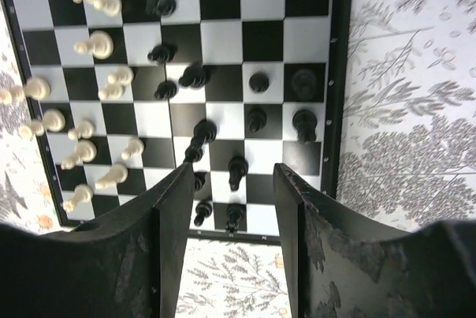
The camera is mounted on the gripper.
To put the black pawn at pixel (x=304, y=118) at the board at pixel (x=264, y=4), which way in the frame must it move? Answer with up or down.
up
Would the black pawn need to be moved right to sit directly in line with the unmoving gripper? (yes/no)
no
Tell me: which way should the gripper move sideways to avoid the board at pixel (x=264, y=4), left or right?
left
Along the gripper's pointing axis, does a displacement of 3 cm bring the fingertips beyond the plane level with the black pawn? (yes/no)
no
